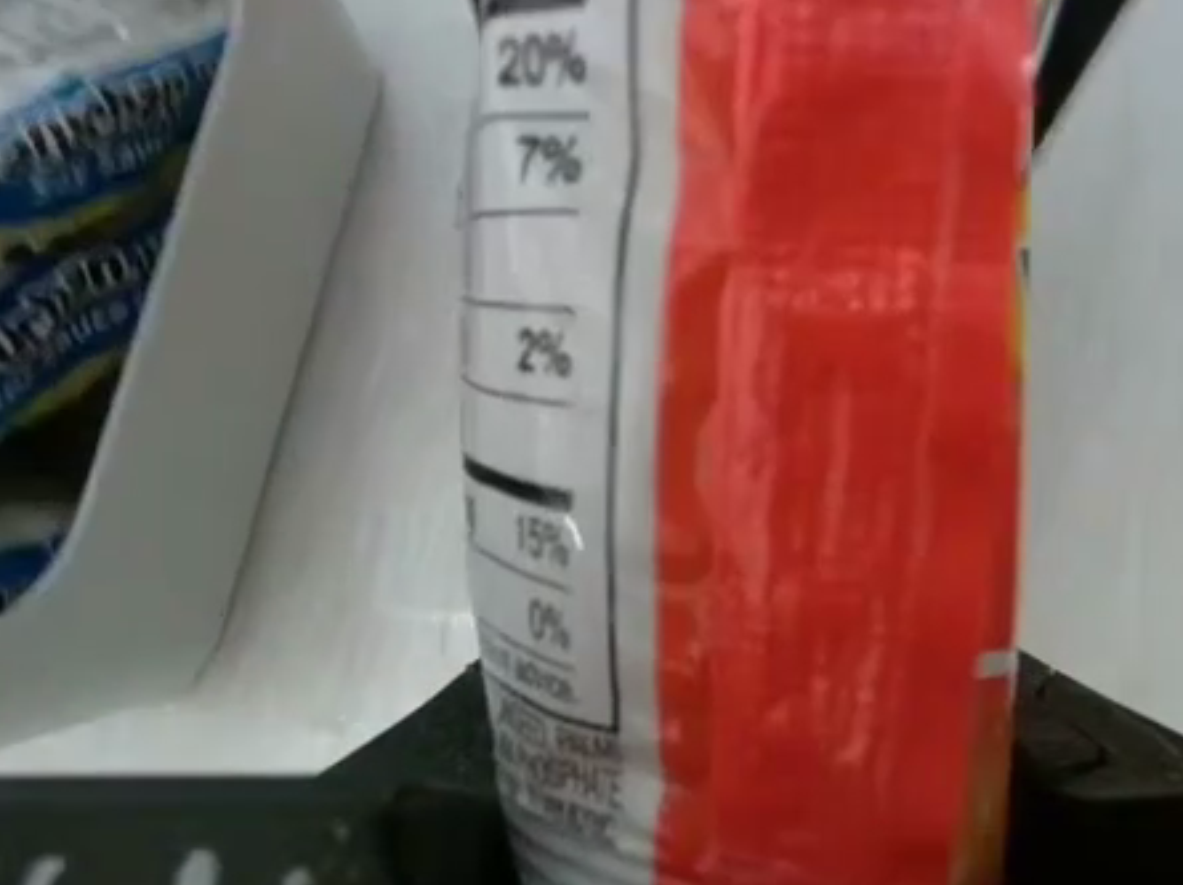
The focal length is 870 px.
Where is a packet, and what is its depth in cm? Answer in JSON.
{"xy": [745, 190], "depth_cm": 4.6}
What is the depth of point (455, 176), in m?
0.21
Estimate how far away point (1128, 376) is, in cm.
18.1
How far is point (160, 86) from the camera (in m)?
0.16
